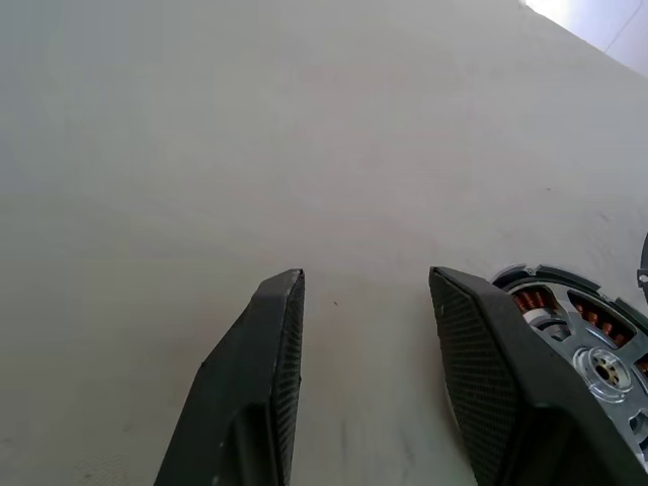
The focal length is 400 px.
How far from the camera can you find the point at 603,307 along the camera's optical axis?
0.140 metres

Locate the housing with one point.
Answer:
(577, 335)

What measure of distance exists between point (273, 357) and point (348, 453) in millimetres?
45

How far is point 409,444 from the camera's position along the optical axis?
98mm

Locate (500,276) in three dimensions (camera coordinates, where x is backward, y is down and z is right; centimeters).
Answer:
(-15.5, 1.2, 6.9)

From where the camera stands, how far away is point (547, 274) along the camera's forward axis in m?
0.153

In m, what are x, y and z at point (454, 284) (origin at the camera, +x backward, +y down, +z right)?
(-0.086, 0.008, 0.028)

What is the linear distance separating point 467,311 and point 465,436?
0.025 metres

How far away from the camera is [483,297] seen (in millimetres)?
74

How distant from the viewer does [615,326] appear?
0.137 m

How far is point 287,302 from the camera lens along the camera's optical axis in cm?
7.7

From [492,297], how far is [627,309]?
0.101 meters

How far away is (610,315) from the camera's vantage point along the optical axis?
138 mm

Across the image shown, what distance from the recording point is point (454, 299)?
83 mm
